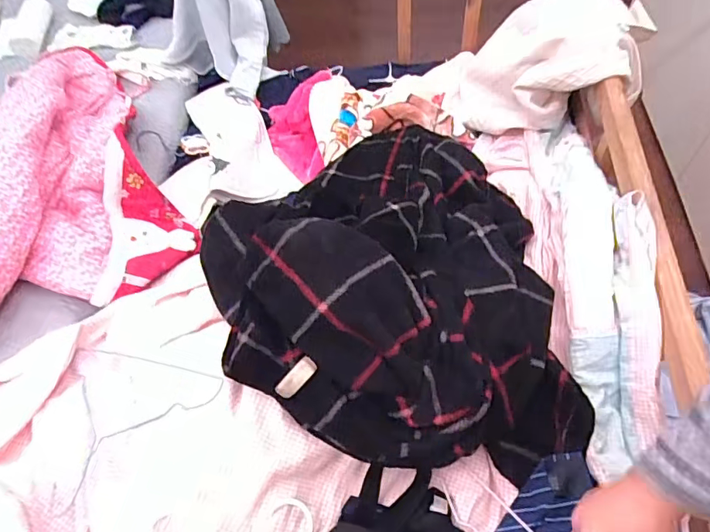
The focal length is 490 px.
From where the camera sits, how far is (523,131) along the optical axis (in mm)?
1057

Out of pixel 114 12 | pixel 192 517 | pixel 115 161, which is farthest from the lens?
pixel 114 12

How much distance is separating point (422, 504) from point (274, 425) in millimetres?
214

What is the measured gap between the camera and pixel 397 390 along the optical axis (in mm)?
555

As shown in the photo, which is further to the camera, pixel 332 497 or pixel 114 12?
pixel 114 12

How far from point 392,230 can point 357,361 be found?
7.55 inches

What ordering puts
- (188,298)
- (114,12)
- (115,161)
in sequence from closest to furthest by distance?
(188,298) < (115,161) < (114,12)

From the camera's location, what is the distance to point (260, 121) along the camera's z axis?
1246 millimetres

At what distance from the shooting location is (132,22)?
139.3 cm

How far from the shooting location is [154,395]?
63.1 cm

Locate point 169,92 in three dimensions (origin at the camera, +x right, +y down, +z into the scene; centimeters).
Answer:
(-47.4, -44.4, 125.4)

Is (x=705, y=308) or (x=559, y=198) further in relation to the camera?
(x=705, y=308)

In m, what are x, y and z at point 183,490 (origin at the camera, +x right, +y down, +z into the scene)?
(-0.203, 0.266, 0.580)

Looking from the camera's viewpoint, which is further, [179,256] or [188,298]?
[179,256]

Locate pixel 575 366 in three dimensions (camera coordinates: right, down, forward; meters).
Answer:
(0.301, 0.136, 0.668)

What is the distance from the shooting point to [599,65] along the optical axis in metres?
0.875

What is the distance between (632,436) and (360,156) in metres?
0.579

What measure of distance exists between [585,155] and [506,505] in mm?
585

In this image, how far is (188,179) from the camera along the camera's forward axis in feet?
3.722

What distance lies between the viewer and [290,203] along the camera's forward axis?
0.687 m

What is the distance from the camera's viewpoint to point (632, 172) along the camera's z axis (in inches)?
31.36

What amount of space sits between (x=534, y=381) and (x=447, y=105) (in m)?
0.661

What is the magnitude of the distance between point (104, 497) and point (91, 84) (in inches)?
39.43
